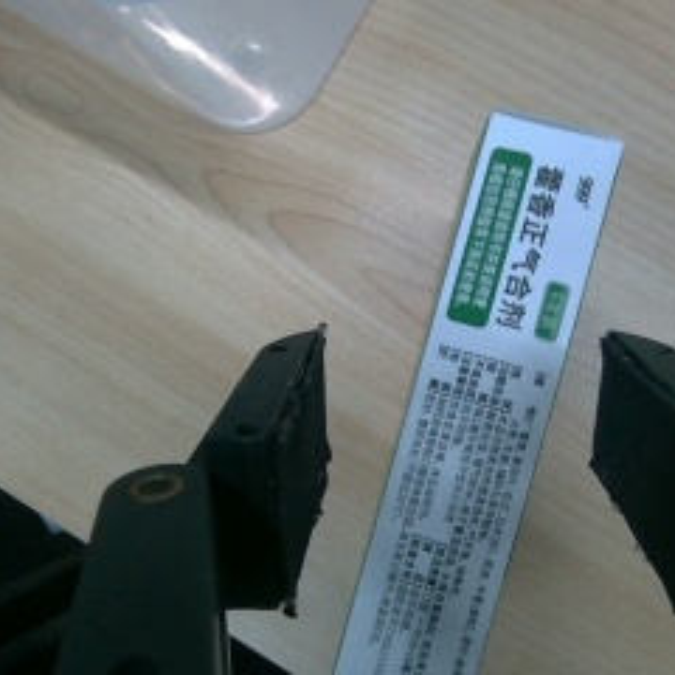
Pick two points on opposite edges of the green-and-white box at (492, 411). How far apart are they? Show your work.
Physical size ≈ 2.6 cm
Edges: (413, 389), (546, 426)
Apparent size = √((546 − 413)² + (426 − 389)²) = 138 px
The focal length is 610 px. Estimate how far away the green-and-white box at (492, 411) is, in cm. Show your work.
Distance from the camera = focal length × physical size / apparent size = 610 × 2.6 / 138 = 11.5 cm
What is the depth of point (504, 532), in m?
0.12
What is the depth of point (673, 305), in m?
0.21
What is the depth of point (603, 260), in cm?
21.3
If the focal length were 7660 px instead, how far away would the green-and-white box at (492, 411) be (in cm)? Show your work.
Distance from the camera = focal length × physical size / apparent size = 7660 × 2.6 / 138 = 144.3 cm
